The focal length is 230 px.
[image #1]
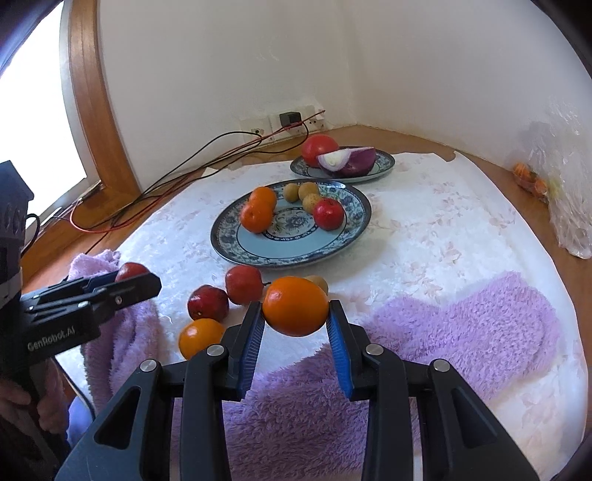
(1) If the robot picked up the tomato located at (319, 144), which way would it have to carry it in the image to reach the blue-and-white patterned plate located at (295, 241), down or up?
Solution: down
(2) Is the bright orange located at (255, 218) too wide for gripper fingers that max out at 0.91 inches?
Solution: yes
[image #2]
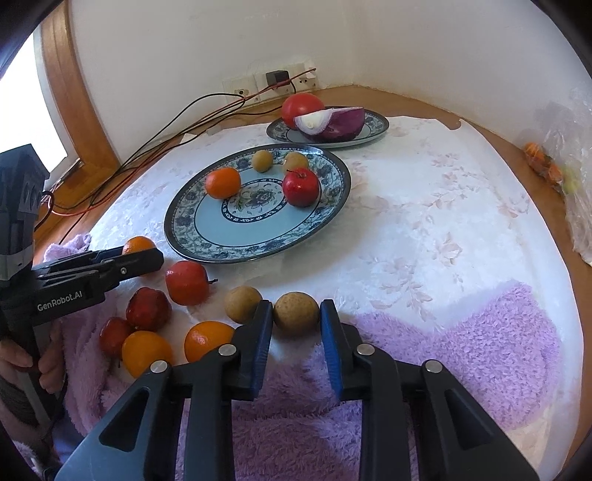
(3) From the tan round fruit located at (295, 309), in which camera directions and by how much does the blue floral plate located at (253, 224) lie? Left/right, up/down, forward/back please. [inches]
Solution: left by 1.3 inches; up by 2.0 inches; forward by 2.9 inches
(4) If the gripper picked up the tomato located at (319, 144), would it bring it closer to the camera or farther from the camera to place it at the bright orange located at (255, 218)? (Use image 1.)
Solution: closer
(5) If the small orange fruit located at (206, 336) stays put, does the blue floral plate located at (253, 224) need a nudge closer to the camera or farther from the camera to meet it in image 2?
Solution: closer
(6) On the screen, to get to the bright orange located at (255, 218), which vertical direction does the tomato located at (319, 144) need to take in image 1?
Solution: down
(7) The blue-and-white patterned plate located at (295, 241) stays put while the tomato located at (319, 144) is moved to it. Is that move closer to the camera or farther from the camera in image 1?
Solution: closer
